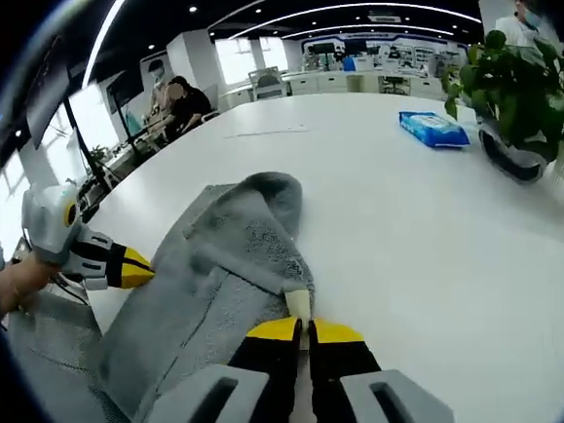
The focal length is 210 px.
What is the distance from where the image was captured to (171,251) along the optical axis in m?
0.233

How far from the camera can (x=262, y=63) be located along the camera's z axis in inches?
191.18

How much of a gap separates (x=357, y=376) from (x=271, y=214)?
17.7cm

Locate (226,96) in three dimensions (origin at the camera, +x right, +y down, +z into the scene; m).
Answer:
(-0.974, -1.936, 3.010)

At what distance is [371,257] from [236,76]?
5810 mm

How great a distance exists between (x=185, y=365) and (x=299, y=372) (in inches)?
3.50

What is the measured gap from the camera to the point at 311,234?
217mm

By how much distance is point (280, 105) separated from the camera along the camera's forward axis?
0.848m

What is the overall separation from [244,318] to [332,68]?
19.588ft

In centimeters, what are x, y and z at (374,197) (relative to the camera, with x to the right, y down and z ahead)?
(11.5, -1.8, 23.7)

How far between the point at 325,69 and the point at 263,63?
5.964 ft

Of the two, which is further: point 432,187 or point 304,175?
point 304,175

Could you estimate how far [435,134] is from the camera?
293mm

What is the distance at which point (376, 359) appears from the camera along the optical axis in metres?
0.106

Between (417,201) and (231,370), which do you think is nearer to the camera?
(231,370)

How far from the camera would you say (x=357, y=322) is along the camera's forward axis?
0.438 feet

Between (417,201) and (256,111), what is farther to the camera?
(256,111)

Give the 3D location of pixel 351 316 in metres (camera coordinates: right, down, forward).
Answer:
(0.053, 0.082, 0.138)

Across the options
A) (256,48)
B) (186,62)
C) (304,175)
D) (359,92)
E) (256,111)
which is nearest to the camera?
(304,175)

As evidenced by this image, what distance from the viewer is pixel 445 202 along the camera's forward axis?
199 mm

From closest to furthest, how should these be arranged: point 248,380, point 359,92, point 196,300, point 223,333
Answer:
1. point 248,380
2. point 223,333
3. point 196,300
4. point 359,92

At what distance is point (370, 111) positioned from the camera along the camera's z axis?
1.779 ft

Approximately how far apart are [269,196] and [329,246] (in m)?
0.098
